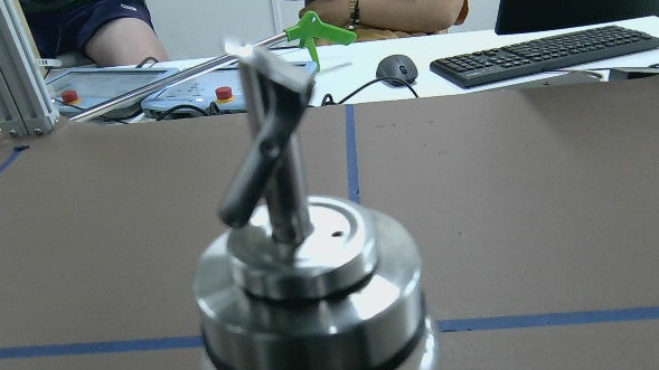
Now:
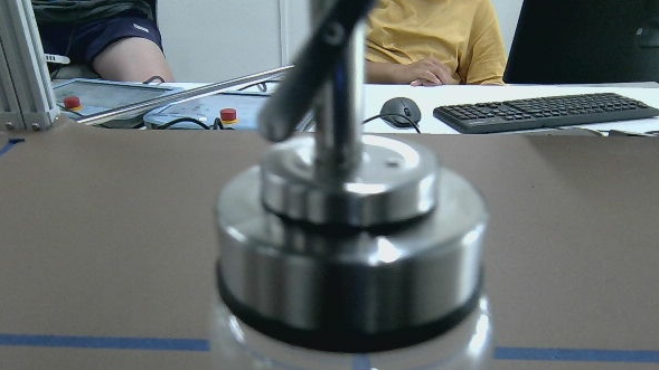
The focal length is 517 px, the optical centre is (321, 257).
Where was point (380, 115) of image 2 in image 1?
[376, 78]
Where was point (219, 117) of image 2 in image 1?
[215, 98]
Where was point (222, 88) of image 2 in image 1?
[215, 65]
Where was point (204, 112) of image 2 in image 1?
[200, 92]
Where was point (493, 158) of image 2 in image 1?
[488, 118]
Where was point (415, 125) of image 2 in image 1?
[411, 84]
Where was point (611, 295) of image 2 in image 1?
[602, 255]
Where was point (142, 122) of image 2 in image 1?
[140, 109]
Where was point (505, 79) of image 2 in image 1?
[497, 31]
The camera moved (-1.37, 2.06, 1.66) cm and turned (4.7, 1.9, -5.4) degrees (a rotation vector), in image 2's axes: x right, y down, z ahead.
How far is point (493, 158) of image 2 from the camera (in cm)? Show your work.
Same point in image 1: (488, 118)
Lens distortion: small
Without the rotation = (488, 118) rotated by (-4.7, -1.9, 5.4) degrees = (477, 179)
Parallax in y = 179 - 158 = 21 px
Pixels from centre = 179 - 257 = -78 px
Depth = (focal length * move down - pixels from centre * move ahead) / parallax = (517 * 2.06 - (-78) * 1.66) / 21 = (1065.02 - (-129.48)) / 21 = 1194.5 / 21 = 56.9 cm
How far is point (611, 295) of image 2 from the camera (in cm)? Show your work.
Same point in image 1: (602, 255)
Lens distortion: small
Without the rotation = (602, 255) rotated by (-4.7, -1.9, 5.4) degrees = (579, 322)
Parallax in x = 579 - 611 = -32 px
Pixels from centre = 579 - 321 = 258 px
Depth = (focal length * move right - pixels from centre * move ahead) / parallax = (517 * (-1.37) - 258 * 1.66) / (-32) = (-708.29 - 428.28) / (-32) = -1136.57 / (-32) = 35.5 cm
